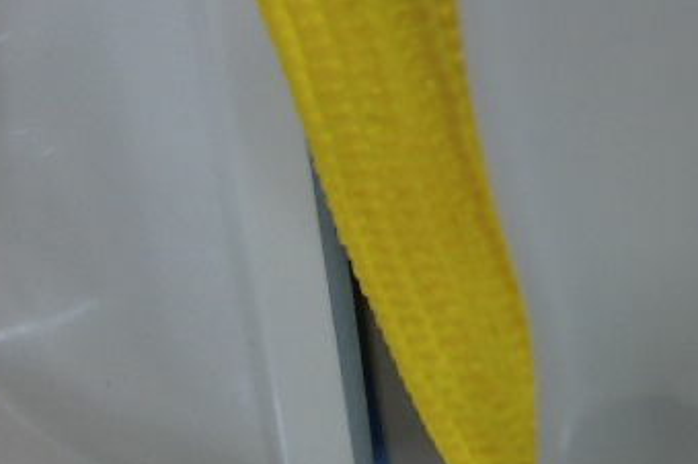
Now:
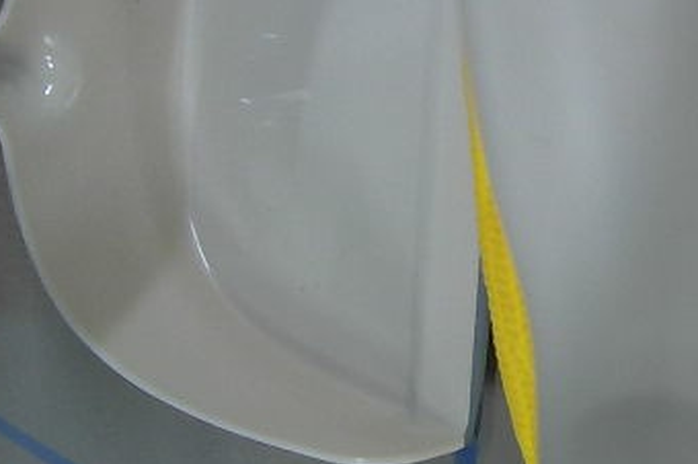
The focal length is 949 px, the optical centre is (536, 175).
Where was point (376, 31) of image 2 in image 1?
out of view
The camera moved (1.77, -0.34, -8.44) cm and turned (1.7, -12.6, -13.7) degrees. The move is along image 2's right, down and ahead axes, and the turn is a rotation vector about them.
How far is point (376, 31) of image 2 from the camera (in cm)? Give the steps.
In image 1: out of view, so can't triangulate
Estimated depth ≈ 33.8 cm
